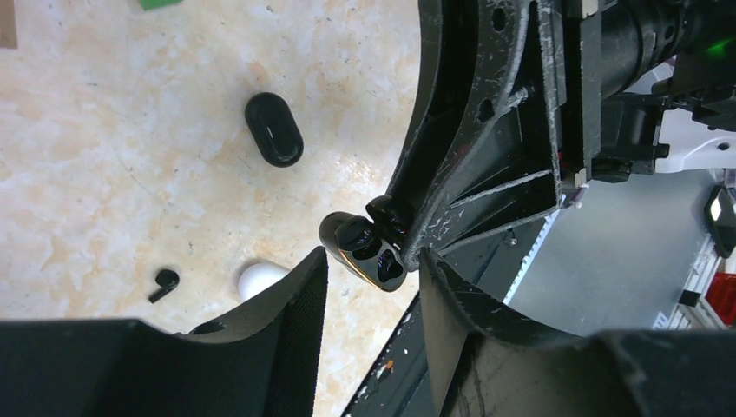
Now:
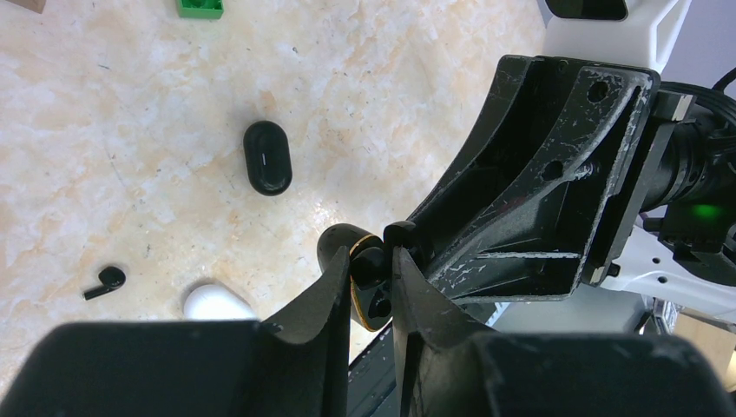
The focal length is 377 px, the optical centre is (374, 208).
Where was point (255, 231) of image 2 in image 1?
[284, 204]
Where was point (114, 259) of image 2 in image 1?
[163, 262]
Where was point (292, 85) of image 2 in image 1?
[277, 48]
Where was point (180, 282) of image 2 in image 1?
[228, 269]
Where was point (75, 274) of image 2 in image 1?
[135, 283]
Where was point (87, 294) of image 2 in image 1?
[151, 298]
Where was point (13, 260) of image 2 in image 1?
[80, 283]
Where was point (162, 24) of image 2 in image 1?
[131, 23]
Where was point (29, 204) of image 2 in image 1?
[75, 232]
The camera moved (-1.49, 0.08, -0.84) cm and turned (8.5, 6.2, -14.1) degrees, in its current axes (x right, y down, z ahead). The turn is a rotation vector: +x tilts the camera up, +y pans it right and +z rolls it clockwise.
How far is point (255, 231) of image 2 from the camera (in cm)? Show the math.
Same point in image 1: (284, 204)
Lens distortion: small
Without the rotation = (284, 204) rotated by (-8.5, -6.2, 14.1) degrees = (236, 233)
Shift in x = 236 - 255 = -19 px
Pixels from centre = 236 - 374 = -138 px
Depth = (focal length * move right - pixels from centre * move ahead) / shift = (377 * (-1.49) - (-138) * (-0.84)) / (-19) = (-561.73 - 115.92) / (-19) = -677.65 / (-19) = 35.7 cm
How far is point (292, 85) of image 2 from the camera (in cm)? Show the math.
Same point in image 1: (277, 48)
Lens distortion: small
Without the rotation = (277, 48) rotated by (-8.5, -6.2, 14.1) degrees = (274, 84)
Shift in x = 274 - 292 = -18 px
Pixels from centre = 274 - 374 = -100 px
Depth = (focal length * move right - pixels from centre * move ahead) / shift = (377 * (-1.49) - (-100) * (-0.84)) / (-18) = (-561.73 - 84) / (-18) = -645.73 / (-18) = 35.9 cm
